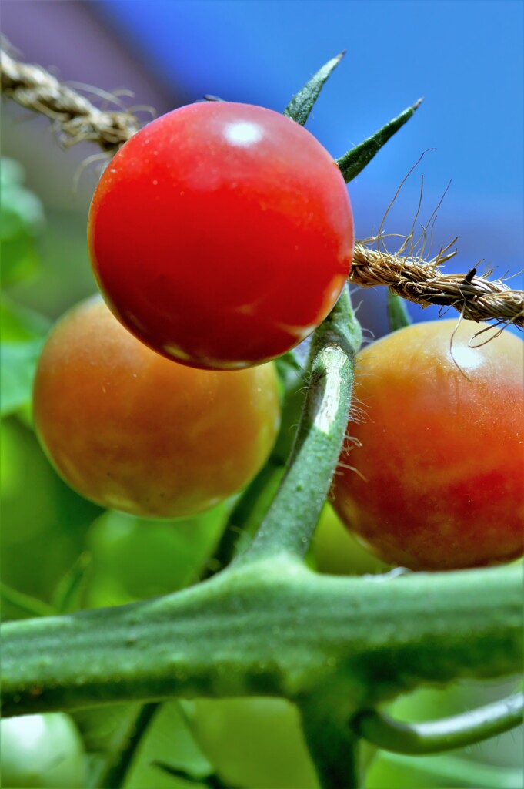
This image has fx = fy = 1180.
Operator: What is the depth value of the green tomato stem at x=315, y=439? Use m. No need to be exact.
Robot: 0.11 metres
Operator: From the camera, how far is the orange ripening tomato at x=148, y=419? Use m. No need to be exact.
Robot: 0.14 metres
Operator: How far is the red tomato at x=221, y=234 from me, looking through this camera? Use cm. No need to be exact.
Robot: 11 centimetres
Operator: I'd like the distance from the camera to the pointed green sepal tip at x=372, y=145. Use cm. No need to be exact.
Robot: 12 centimetres
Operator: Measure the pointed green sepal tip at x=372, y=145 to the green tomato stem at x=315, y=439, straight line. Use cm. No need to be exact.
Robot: 3 centimetres
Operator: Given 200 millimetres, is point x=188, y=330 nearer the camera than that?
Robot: yes
